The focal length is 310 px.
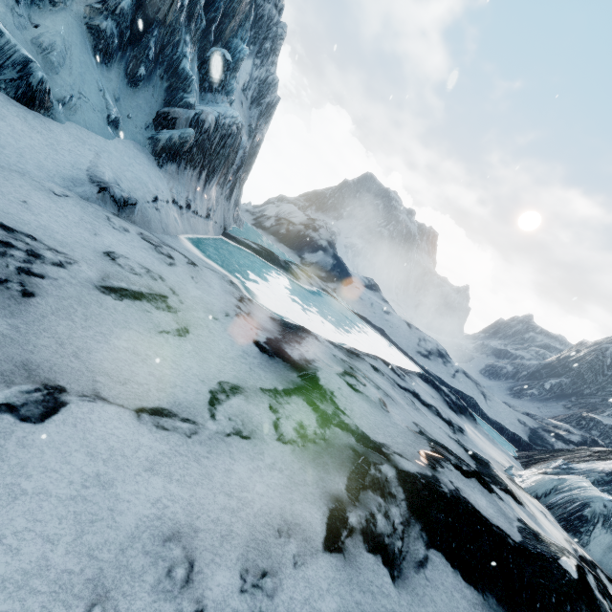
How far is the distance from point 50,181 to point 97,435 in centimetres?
705

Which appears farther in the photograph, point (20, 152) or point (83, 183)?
point (83, 183)

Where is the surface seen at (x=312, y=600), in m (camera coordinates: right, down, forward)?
(0.06, 2.73, 2.84)

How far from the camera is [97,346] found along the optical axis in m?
3.87

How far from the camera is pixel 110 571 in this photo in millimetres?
2139

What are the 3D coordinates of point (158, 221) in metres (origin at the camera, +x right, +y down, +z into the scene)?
(-5.26, -3.01, 10.90)

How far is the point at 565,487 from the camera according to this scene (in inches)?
462

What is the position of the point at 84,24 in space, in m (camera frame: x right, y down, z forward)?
(-7.16, -9.10, 9.89)

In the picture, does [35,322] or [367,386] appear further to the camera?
[367,386]

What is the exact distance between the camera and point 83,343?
12.3 feet

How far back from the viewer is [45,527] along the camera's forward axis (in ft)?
6.93

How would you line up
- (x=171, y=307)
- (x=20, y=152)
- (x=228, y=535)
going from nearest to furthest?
(x=228, y=535) → (x=171, y=307) → (x=20, y=152)

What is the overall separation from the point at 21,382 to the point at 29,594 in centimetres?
167

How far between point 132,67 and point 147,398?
531 inches

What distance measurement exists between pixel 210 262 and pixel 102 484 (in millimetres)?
10667

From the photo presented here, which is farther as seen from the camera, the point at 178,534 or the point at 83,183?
the point at 83,183

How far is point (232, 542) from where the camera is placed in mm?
2855

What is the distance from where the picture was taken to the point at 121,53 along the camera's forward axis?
36.2 ft

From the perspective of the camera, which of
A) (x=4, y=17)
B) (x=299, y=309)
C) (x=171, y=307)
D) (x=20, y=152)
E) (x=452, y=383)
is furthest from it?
(x=452, y=383)

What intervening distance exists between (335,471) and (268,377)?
2179 millimetres

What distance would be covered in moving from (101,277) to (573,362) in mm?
67455

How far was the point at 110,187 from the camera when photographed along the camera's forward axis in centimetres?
825

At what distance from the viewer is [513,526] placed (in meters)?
5.55
